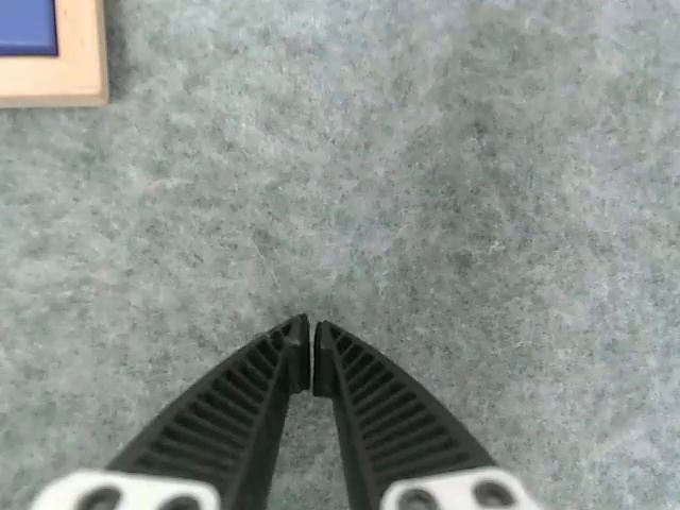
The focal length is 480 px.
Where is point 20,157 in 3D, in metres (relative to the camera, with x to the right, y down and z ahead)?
(-0.085, -0.025, 0.123)

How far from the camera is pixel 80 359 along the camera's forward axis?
0.122 m

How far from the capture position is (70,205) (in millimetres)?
125

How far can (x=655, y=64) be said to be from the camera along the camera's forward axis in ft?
0.528

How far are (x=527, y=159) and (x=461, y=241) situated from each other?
3.4cm

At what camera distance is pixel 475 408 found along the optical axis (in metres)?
0.143

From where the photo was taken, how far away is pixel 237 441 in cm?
8.6

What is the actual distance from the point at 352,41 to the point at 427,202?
5.3 centimetres

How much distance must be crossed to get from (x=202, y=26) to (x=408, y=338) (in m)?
0.106

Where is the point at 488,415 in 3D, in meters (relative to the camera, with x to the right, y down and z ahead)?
(0.041, 0.048, 0.143)

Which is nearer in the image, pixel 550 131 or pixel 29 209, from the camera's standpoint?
pixel 29 209

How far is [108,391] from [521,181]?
0.131 m

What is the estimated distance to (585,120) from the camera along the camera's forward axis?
15.5cm

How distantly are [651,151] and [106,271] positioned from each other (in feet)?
0.560

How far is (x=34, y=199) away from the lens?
123 millimetres

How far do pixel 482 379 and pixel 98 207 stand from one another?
4.64 inches

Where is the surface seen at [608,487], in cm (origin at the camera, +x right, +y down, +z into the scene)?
(8.0, 7.2, 14.8)

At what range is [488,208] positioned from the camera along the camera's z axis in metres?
0.146

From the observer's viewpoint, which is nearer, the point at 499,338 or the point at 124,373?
the point at 124,373

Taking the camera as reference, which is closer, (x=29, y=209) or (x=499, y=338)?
(x=29, y=209)

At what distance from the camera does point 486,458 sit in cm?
8.3
